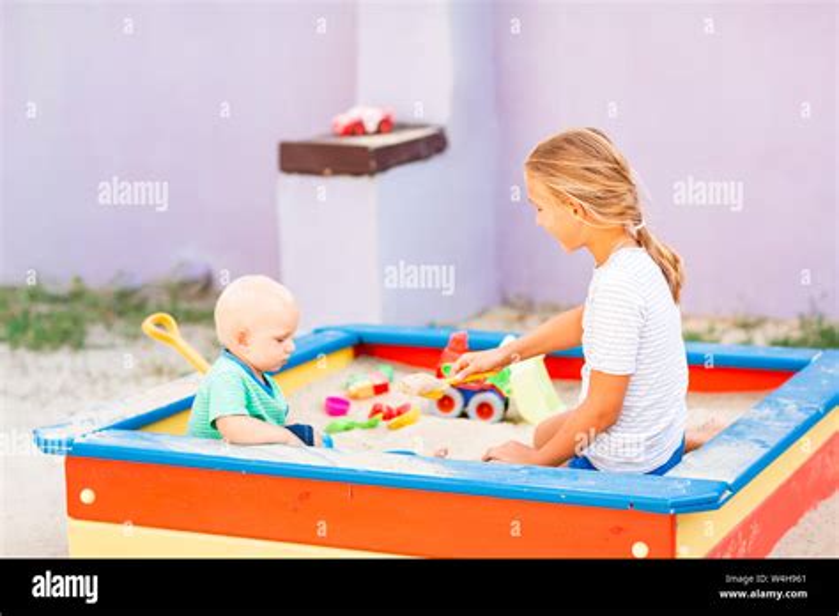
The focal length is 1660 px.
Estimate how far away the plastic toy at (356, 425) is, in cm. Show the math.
Opposite edges: (324, 427), (381, 421)
Actual size ≈ 12.5 cm
Size in pixels = √((381 − 324)² + (427 − 421)²) = 57 px
Distance from the camera = focal length × actual size / size in pixels = 1660 × 12.5 / 57 = 364.0 cm
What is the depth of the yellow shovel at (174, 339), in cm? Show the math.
Opposite edges: (143, 320), (210, 367)
Actual size ≈ 16.4 cm
Size in pixels = √((210 − 143)² + (367 − 320)²) = 82 px
Distance from the camera = focal length × actual size / size in pixels = 1660 × 16.4 / 82 = 332.0 cm
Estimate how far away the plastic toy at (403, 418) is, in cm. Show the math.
Opposite edges: (388, 429), (420, 409)
Actual size ≈ 8.1 cm
Size in pixels = √((420 − 388)² + (429 − 409)²) = 38 px
Distance from the camera = focal length × actual size / size in pixels = 1660 × 8.1 / 38 = 353.8 cm
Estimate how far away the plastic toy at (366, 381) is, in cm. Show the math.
Opposite edges: (344, 395), (393, 375)
Actual size ≈ 11.9 cm
Size in pixels = √((393 − 344)² + (395 − 375)²) = 53 px
Distance from the camera = focal length × actual size / size in pixels = 1660 × 11.9 / 53 = 372.7 cm
